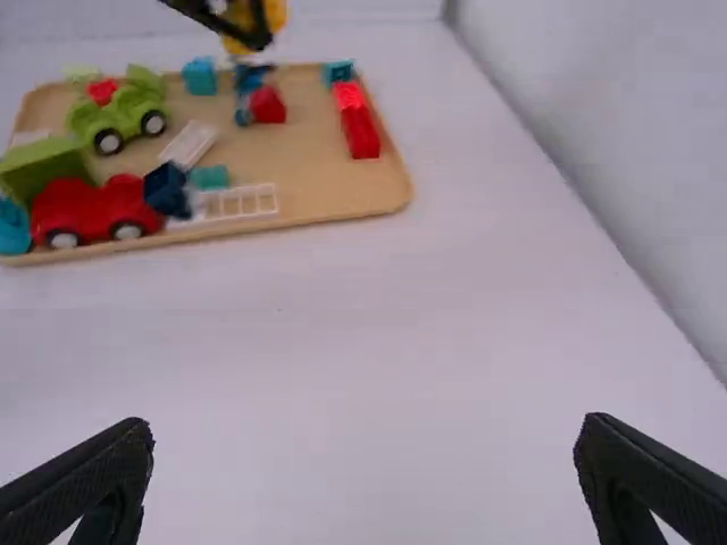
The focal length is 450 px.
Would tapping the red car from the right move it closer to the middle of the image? No
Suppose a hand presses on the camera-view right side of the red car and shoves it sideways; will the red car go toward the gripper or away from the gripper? Away from the gripper
